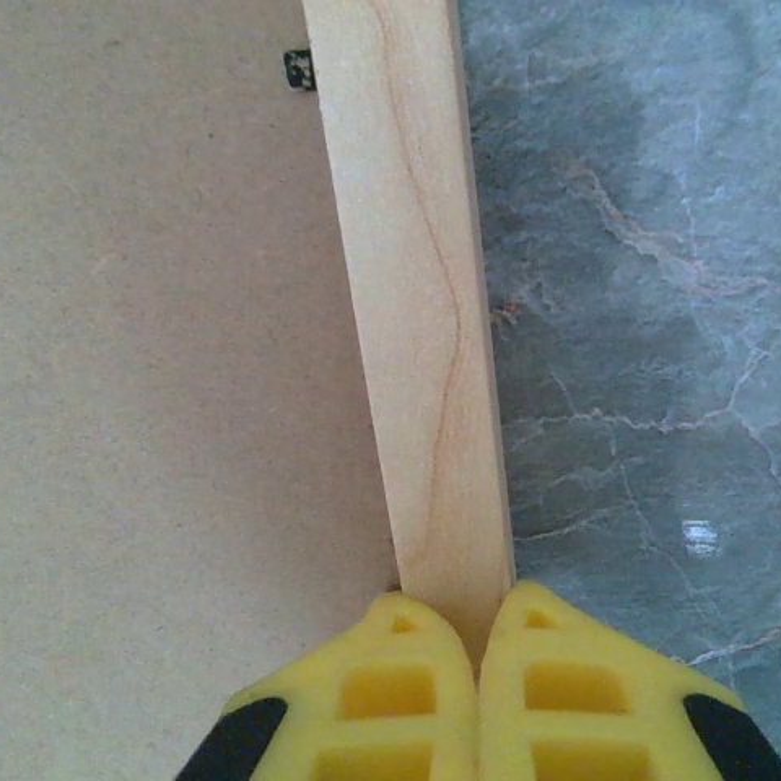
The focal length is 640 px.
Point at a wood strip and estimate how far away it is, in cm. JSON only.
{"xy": [386, 56], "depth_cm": 7.1}
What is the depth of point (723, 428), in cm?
9.3
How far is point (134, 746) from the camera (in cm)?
12.2
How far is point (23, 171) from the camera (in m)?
0.089
